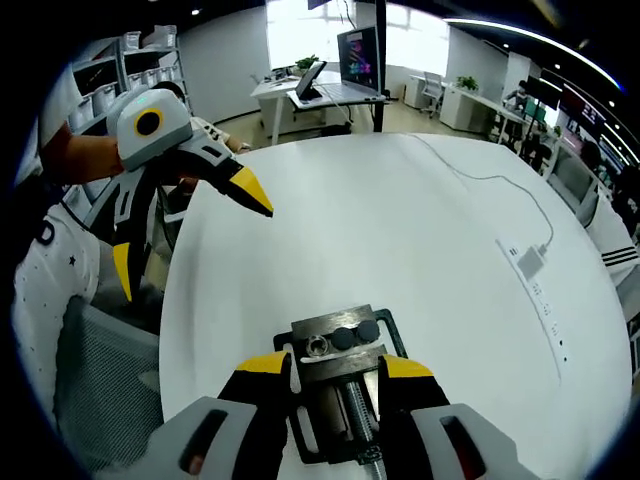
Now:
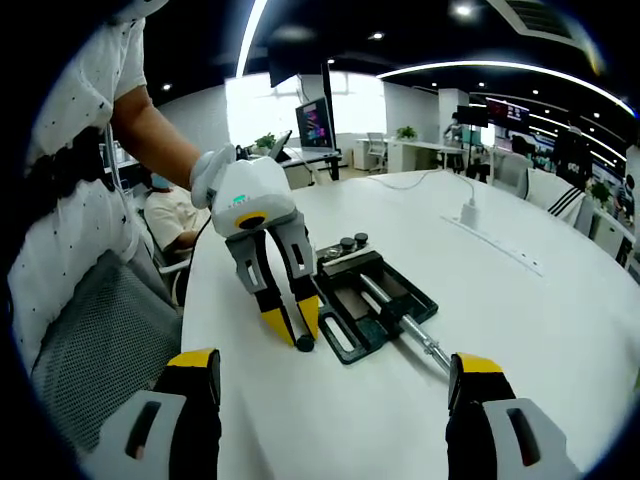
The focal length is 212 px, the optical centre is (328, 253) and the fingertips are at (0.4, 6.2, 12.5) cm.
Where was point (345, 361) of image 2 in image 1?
[305, 460]
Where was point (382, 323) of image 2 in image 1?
[353, 445]
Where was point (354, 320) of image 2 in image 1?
[328, 430]
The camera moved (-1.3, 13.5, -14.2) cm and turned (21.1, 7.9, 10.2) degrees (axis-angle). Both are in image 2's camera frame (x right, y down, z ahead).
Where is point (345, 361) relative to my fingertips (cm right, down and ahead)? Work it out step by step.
In image 1: (305, 460)
Lens distortion: too large to triangulate
Depth ≈ 18.9 cm
Right of the camera ≈ 1.6 cm
Down from the camera ≈ 10.6 cm
From the fingertips = (right, down, depth) - fingertips = (1.6, 10.6, 18.9) - (0.4, 6.2, 12.5) = (1.2, 4.4, 6.4) cm
Would the fingertips close on that exact spot? no
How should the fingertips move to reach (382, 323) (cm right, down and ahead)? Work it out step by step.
In image 1: (353, 445)
Lens distortion: too large to triangulate
Depth ≈ 20.4 cm
Right of the camera ≈ 5.5 cm
Down from the camera ≈ 7.2 cm
From the fingertips = (right, down, depth) - fingertips = (5.5, 7.2, 20.4) - (0.4, 6.2, 12.5) = (5.1, 1.0, 7.9) cm
Would the fingertips close on that exact spot? no
